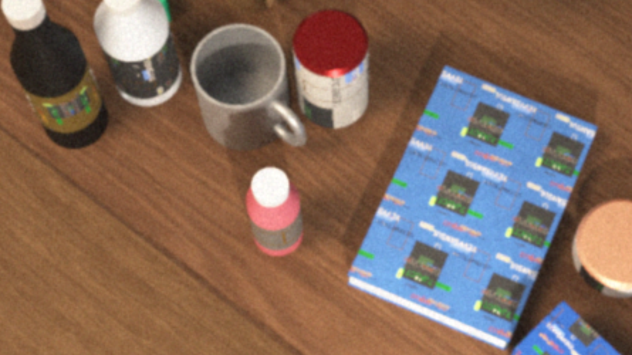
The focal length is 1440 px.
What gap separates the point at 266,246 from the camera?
128.7cm

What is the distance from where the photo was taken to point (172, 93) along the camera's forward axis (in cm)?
136.4

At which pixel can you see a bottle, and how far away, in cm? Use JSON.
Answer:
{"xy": [54, 73], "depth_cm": 121.2}

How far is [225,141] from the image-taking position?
1334 millimetres

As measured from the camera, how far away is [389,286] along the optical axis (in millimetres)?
1264

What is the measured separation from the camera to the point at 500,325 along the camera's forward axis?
1248 millimetres

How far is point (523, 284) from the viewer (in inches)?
49.63

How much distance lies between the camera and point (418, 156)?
4.290ft
